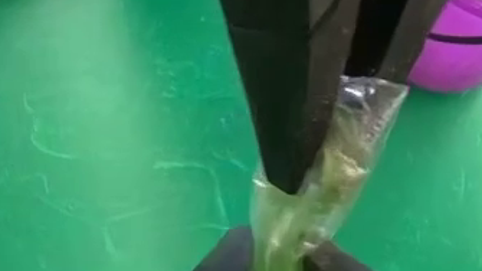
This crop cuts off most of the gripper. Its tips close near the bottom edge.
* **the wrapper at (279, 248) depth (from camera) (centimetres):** 10.7
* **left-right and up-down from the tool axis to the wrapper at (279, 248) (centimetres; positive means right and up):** -0.1, 0.2
